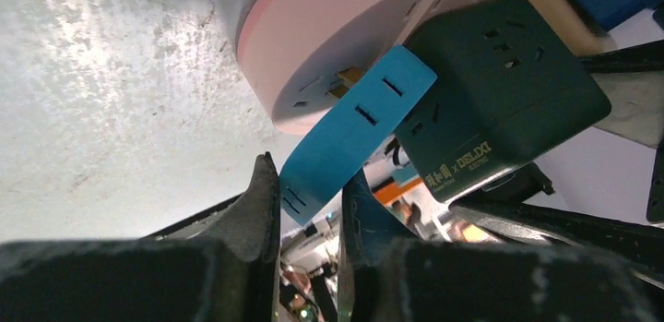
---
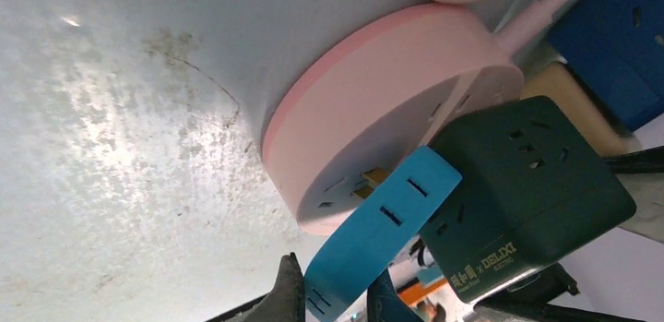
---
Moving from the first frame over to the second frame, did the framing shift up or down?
Up
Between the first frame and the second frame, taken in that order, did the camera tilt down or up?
Up
